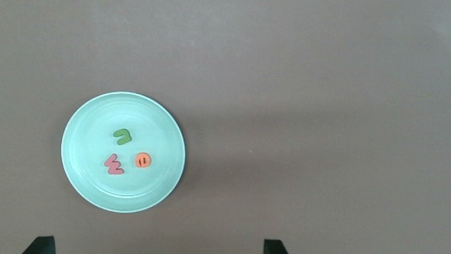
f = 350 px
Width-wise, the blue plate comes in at 19.8cm.
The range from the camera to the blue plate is 58.0cm.
